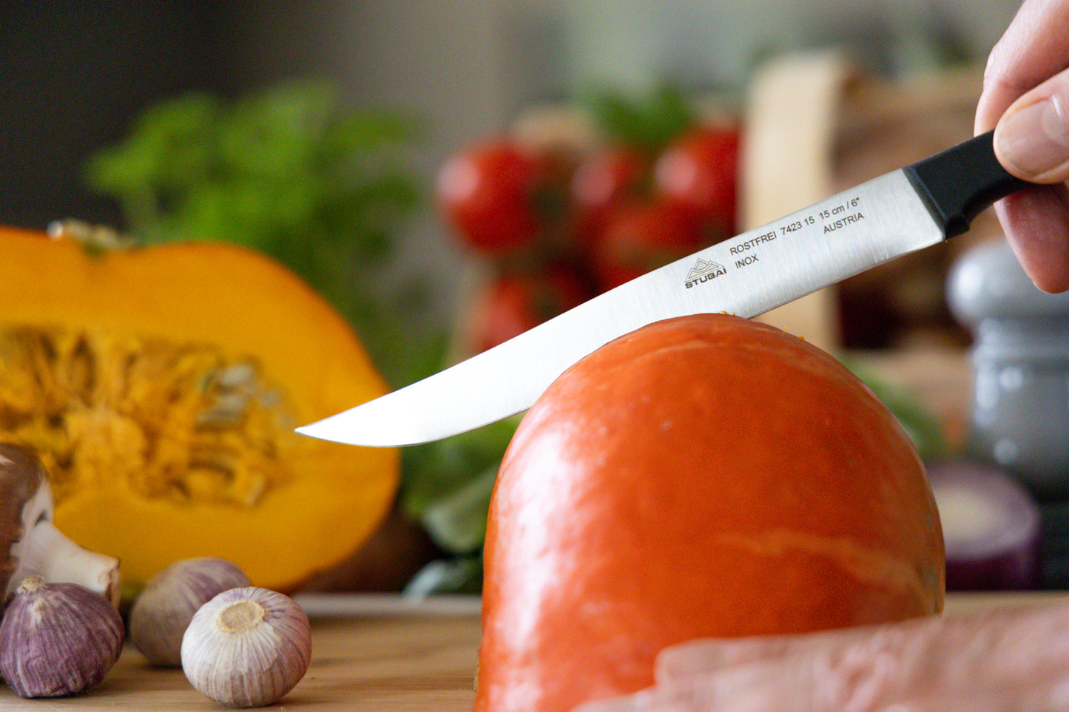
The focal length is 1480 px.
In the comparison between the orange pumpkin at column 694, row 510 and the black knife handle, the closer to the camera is the orange pumpkin.
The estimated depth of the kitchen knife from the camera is 37cm.
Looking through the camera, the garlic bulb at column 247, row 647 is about 34cm away.
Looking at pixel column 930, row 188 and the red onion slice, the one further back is the red onion slice.
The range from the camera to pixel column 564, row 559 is 29cm.
